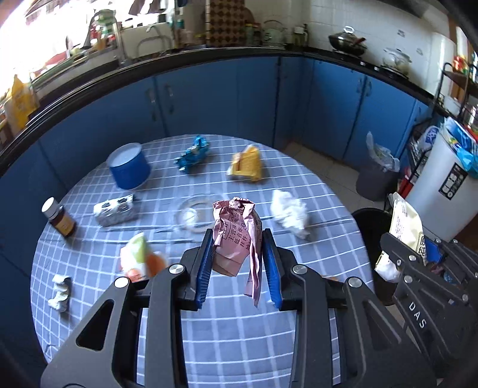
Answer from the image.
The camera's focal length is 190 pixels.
Question: Would you mind estimating how wide the yellow wrapper at column 246, row 163 is? Measure in centimeters.
Answer: 4.9

Question: How far is the yellow wrapper at column 246, row 163 located from the pink paper at column 238, row 228? Measure in centimeters.
Answer: 19.5

